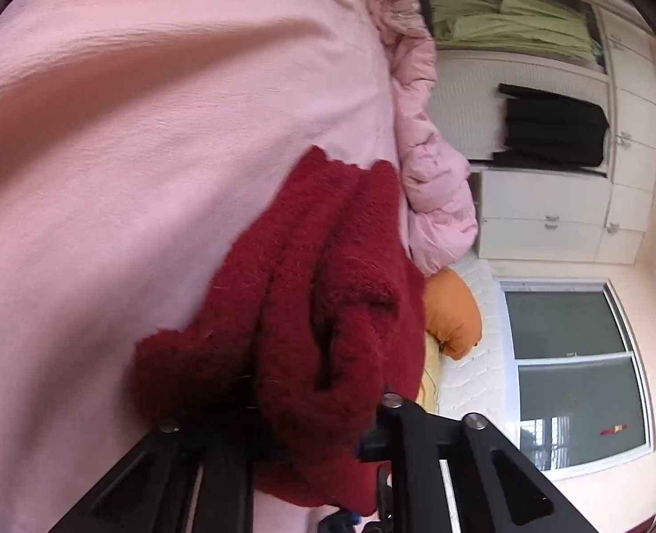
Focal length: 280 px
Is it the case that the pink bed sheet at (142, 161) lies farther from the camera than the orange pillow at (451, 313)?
no
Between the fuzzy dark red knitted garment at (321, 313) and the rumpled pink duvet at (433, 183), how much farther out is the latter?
66.2 cm
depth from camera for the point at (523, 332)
129.0 cm
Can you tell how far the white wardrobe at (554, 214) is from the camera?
132.2 cm
